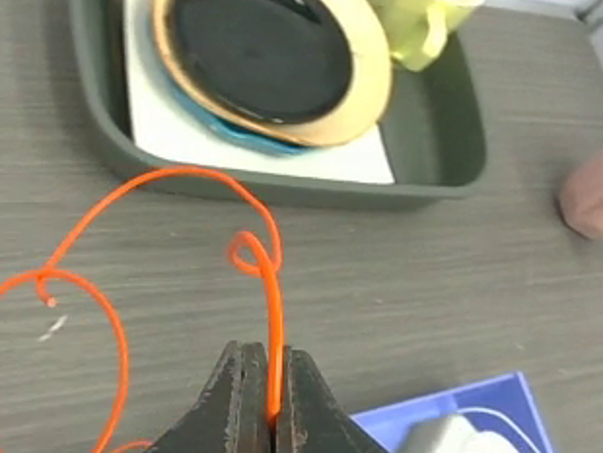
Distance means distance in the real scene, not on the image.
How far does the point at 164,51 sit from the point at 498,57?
0.426 m

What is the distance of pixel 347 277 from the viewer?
609 mm

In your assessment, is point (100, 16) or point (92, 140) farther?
point (100, 16)

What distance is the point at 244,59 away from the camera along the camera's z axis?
1.917 ft

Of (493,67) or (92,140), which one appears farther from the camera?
(493,67)

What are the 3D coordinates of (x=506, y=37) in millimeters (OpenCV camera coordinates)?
(225, -207, 854)

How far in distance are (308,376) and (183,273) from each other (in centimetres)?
43.3

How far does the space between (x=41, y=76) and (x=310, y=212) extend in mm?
228

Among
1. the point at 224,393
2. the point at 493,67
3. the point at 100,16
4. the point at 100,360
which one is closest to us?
the point at 224,393

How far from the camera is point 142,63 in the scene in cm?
56.7

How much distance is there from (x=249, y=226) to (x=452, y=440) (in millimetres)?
338

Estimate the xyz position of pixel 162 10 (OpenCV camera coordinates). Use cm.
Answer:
(-10.1, -15.6, 56.0)

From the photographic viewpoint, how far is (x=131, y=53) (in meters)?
0.566

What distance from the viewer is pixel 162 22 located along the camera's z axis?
0.556 metres

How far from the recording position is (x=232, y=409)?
0.103 m

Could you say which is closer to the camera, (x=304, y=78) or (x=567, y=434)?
(x=304, y=78)

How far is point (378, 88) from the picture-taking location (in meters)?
0.617

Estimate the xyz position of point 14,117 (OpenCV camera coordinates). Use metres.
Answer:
(-0.201, -0.076, 0.535)

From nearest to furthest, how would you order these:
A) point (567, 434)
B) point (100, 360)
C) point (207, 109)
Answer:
1. point (100, 360)
2. point (207, 109)
3. point (567, 434)

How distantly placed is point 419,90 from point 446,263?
0.174 meters

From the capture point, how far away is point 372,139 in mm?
629

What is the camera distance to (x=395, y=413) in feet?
1.643

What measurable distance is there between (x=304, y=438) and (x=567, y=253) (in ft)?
2.294
